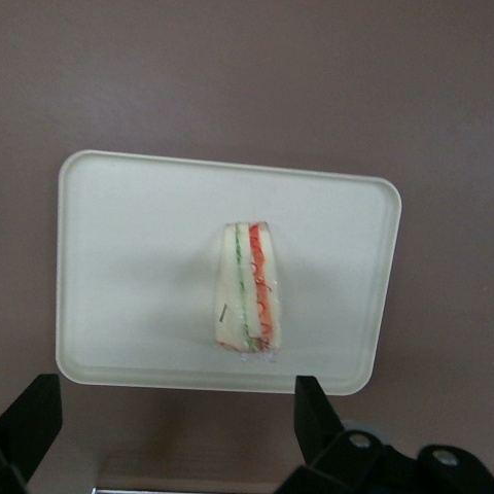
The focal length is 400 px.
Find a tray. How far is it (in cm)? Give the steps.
Position in the image: (127, 258)
Opposite edges: (56, 264), (386, 293)
Span in pixels = sqrt((386 - 56)^2 + (293 - 264)^2) = 331 px
Actual span ≈ 38.6 cm
Distance from the camera = focal length * actual span / span in pixels = 400 * 38.6 / 331 = 46.6 cm
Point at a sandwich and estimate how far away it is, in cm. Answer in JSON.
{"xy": [246, 287], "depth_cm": 40.0}
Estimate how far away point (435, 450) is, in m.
0.098
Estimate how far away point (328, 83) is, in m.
0.428
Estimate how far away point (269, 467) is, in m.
0.514
